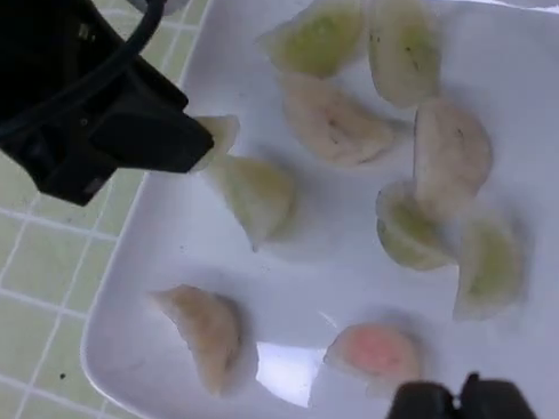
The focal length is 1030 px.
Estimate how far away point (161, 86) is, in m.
0.444
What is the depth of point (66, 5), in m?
0.377
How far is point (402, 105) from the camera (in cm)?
45.9
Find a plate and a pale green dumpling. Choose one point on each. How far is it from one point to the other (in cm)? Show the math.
Plate: at (549, 16), depth ≈ 45.1 cm
Pale green dumpling: at (310, 45), depth ≈ 48.4 cm
Offset across the image ≈ 10.8 cm
Depth offset = 48.4 - 45.1 = 3.3 cm
Straight-line distance = sqrt(offset across the image^2 + depth offset^2) = sqrt(10.8^2 + 3.3^2) = 11.3 cm
